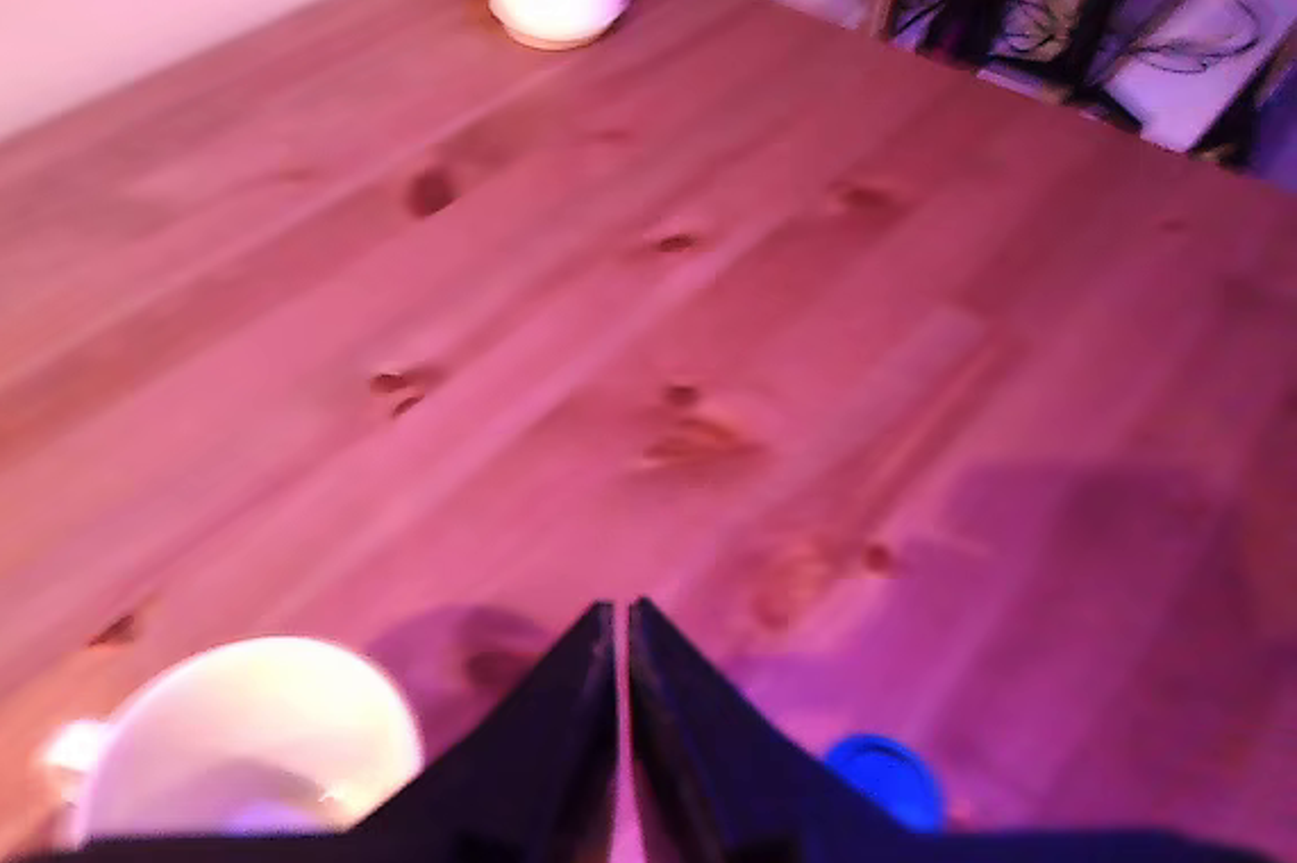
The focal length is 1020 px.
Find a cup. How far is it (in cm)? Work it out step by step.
Location: (280, 732)
Endpoints: (45, 749), (417, 726)
Size in pixels = √((417 − 45)² + (749 − 726)²) = 373 px
Physical size ≈ 10.1 cm
Depth = focal length × physical size ÷ size in pixels = 1020 × 10.1 ÷ 373 = 27.6 cm
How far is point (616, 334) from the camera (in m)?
0.47
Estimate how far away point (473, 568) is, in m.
0.39
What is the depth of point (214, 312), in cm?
48.3
